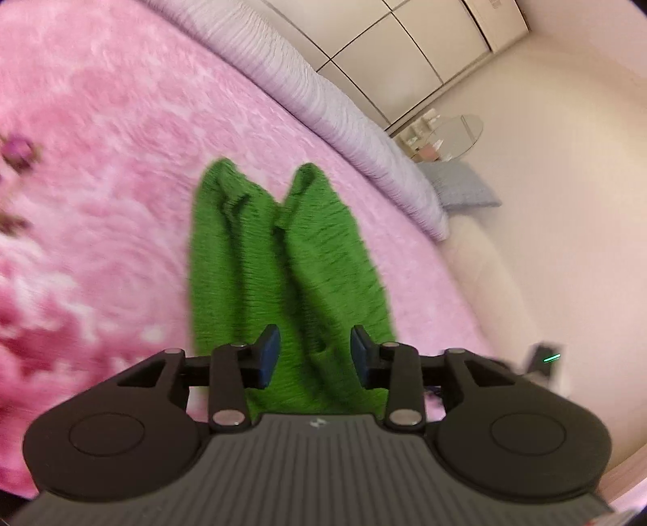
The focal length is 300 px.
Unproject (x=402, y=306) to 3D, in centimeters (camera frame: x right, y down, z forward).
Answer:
(16.9, 9.6, 58.3)

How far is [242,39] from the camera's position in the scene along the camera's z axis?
0.664 metres

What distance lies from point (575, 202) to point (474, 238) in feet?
2.171

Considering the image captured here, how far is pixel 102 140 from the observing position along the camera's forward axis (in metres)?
0.214

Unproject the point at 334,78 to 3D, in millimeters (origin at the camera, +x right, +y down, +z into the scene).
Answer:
(117, -1302, 1914)

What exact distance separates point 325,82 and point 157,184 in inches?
37.80

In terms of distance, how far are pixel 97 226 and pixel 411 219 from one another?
1303mm

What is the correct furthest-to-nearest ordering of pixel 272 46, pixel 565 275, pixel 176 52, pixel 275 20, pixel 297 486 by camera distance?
pixel 275 20 > pixel 565 275 > pixel 272 46 > pixel 176 52 > pixel 297 486

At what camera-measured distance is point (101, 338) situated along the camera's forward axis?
0.433 ft

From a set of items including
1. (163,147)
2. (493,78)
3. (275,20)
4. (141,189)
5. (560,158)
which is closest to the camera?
(141,189)

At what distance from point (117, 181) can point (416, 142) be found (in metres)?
2.252

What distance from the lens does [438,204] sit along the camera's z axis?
1.363 metres

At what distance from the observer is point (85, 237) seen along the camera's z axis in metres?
0.157

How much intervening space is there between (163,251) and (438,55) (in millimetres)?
2555

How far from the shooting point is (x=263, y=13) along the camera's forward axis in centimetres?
146.3

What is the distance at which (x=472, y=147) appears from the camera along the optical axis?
1725 millimetres

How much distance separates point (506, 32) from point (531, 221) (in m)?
1.802

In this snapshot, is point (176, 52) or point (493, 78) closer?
point (176, 52)

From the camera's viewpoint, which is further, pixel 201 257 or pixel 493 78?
pixel 493 78

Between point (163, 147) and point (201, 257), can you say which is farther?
point (163, 147)

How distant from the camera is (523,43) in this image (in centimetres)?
163.3

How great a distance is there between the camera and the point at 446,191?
1.404 m

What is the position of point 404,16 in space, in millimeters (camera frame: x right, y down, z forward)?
(629, -1759, 1606)
